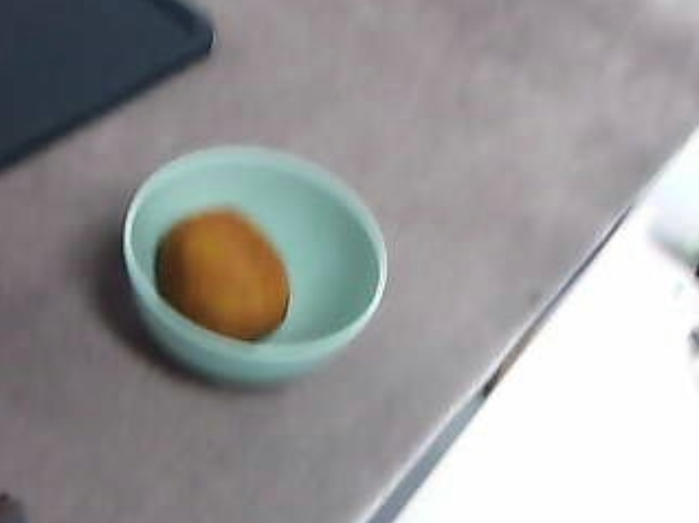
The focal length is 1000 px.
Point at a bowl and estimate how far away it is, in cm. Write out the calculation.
Location: (326, 234)
Endpoints: (135, 292), (378, 231)
Size in the image = sqrt((378 - 135)**2 + (292 - 231)**2) = 251 px
True size ~ 12.1 cm
Distance from the camera = focal length * true size / size in the image = 1000 * 12.1 / 251 = 48.2 cm
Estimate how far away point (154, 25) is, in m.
0.612
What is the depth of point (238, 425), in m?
0.457
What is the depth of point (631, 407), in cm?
53.5
